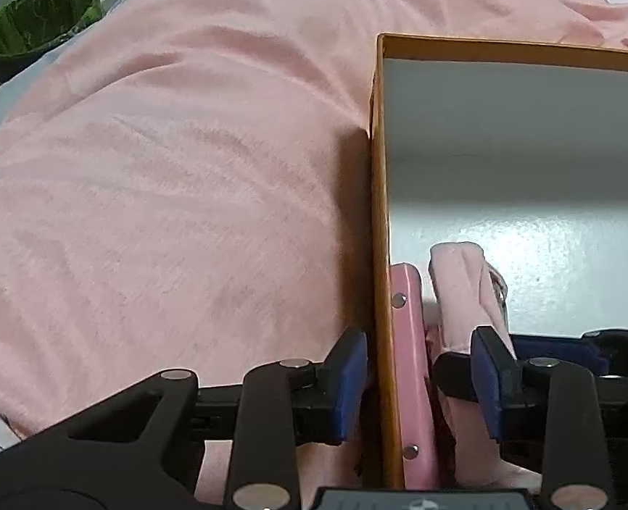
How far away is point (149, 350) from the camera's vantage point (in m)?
0.186

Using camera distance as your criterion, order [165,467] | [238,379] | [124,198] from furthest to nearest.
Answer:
1. [124,198]
2. [238,379]
3. [165,467]

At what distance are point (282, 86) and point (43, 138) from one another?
0.137 metres

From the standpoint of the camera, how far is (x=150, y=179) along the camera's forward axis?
23.7 cm

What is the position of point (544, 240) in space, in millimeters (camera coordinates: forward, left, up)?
(326, -148, 8)

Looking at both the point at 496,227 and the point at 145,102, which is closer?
the point at 145,102

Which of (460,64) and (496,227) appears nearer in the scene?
(460,64)

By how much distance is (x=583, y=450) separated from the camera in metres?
0.066

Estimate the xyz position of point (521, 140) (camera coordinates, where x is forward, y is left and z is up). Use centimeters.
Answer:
(32.7, -13.4, 7.4)

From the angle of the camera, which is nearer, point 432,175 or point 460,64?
point 460,64

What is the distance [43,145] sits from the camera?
0.244 metres

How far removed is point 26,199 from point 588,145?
13.21 inches

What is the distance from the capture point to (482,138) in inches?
12.90

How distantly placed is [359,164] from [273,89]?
2.58 inches

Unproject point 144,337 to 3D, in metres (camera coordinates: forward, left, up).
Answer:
(0.188, 0.062, -0.030)

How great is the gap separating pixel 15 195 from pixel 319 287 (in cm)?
14.4

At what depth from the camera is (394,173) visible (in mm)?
349

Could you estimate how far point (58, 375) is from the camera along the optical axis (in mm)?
171

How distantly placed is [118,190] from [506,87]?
0.211 metres

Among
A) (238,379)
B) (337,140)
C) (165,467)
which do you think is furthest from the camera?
(337,140)

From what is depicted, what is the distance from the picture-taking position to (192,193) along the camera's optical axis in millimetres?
237

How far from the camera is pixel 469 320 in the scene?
222 millimetres

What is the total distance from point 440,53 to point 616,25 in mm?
291
